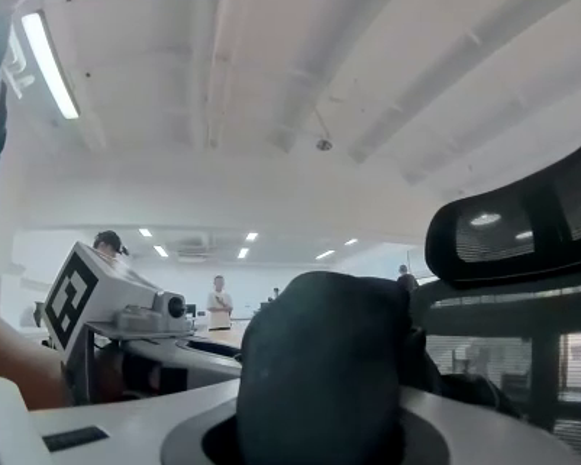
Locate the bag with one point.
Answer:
(318, 377)

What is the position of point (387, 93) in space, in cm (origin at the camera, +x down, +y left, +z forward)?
(-197.9, -128.4, 266.4)

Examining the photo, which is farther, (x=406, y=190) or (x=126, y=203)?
(x=406, y=190)

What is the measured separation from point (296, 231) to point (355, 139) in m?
1.890

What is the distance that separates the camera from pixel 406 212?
439.9 cm

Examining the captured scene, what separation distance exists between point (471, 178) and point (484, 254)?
5.061m

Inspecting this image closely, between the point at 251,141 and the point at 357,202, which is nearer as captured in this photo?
the point at 251,141

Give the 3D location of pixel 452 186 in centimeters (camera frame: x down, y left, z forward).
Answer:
(-113.4, -352.6, 408.3)

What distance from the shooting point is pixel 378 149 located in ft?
12.103

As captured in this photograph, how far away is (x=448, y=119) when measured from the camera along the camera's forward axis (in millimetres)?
2817

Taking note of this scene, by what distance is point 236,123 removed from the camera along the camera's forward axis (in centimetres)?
305.1

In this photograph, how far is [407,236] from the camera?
432.5 centimetres

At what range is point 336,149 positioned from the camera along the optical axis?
13.026 feet

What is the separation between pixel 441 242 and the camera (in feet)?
0.991

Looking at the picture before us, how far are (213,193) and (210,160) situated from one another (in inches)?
21.28

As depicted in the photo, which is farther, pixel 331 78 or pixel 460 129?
pixel 460 129

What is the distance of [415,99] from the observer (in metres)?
2.659

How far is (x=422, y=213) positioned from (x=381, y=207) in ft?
4.027
